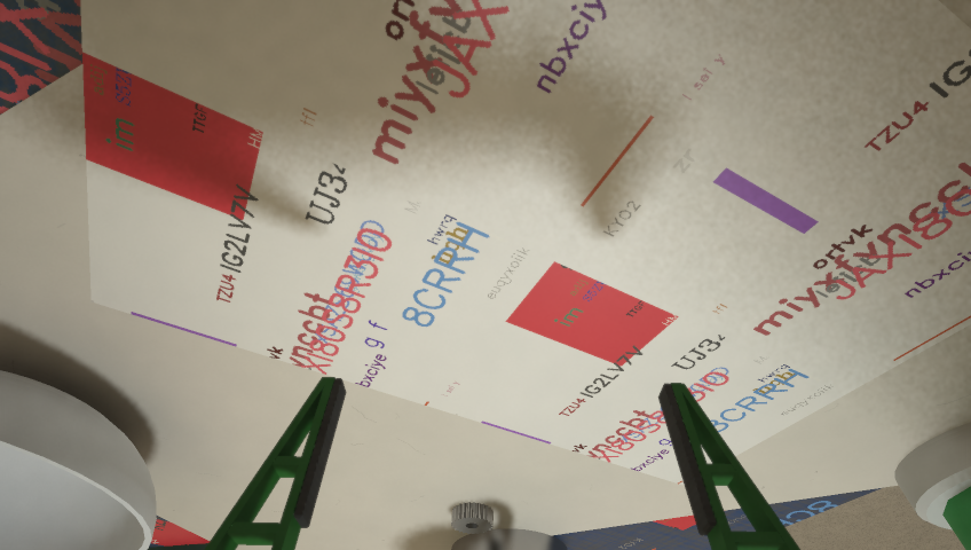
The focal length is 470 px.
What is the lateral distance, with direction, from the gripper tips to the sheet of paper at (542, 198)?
0.5 inches to the right.

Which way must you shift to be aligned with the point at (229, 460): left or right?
Left.

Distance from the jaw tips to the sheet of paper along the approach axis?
About 2.0 inches.

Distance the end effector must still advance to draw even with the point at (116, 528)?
About 0.9 inches.

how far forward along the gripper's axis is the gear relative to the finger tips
About 1.6 inches.

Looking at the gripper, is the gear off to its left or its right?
Left.

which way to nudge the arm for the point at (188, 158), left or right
Left.

